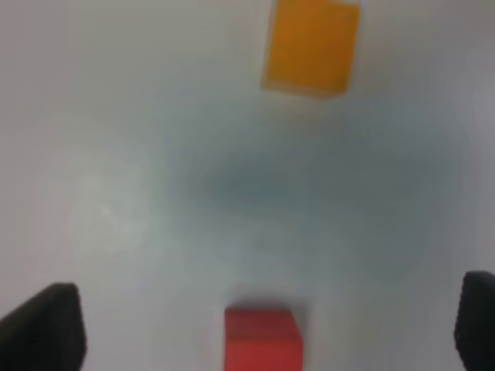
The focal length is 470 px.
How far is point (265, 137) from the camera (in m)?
0.264
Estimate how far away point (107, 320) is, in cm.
26.2
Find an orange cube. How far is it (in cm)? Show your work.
Pixel: (312, 46)
Endpoints: (268, 40), (353, 51)
Apparent size = √((353 - 268)² + (51 - 40)²) = 86 px
Real size ≈ 4.1 cm
Distance from the camera = focal length · real size / apparent size = 470 · 4.1 / 86 = 22.4 cm
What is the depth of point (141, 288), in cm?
26.3
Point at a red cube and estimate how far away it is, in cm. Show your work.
Pixel: (262, 340)
Endpoints: (225, 339), (302, 339)
Apparent size = 302 - 225 = 77 px
Real size ≈ 3.9 cm
Distance from the camera = focal length · real size / apparent size = 470 · 3.9 / 77 = 23.8 cm
